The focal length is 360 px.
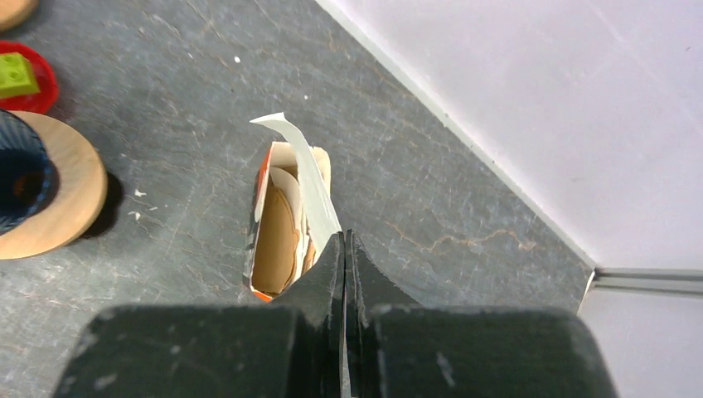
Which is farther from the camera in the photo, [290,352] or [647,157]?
[647,157]

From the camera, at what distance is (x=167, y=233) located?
0.398 metres

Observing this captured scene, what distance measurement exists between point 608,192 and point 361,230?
34.7 cm

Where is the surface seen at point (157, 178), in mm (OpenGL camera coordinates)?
(-217, 24, -404)

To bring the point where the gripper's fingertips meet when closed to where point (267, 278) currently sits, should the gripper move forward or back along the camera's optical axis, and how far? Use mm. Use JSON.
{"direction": "forward", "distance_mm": 170}

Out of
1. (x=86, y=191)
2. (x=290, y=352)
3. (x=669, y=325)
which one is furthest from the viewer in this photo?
(x=669, y=325)

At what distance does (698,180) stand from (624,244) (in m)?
0.168

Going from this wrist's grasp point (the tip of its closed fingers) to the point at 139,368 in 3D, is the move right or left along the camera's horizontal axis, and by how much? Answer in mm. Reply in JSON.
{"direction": "left", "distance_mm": 16}

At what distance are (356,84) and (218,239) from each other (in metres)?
0.280

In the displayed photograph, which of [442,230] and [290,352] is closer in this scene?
[290,352]

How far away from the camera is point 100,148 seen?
1.279 ft

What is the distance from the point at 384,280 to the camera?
0.094 metres

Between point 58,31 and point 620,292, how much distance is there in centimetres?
85.3

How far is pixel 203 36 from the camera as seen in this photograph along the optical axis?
0.446m

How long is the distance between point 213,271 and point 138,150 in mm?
160

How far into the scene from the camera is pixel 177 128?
41.9cm

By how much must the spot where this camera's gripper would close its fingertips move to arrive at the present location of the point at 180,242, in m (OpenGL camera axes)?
(-0.189, -0.031, -0.251)

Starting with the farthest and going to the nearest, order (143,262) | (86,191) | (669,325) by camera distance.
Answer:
(669,325) > (143,262) > (86,191)

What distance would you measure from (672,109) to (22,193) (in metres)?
0.613

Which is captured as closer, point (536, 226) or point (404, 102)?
point (404, 102)

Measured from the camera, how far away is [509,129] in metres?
0.513

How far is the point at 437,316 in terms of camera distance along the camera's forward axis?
33 millimetres

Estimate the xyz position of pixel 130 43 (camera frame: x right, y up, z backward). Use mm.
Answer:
(-257, 184, -416)

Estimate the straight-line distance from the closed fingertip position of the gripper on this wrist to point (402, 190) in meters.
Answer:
0.363

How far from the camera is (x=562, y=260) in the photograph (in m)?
0.580

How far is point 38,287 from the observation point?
0.353 meters

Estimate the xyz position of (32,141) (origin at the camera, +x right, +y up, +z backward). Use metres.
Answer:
(-0.229, 0.042, -0.256)
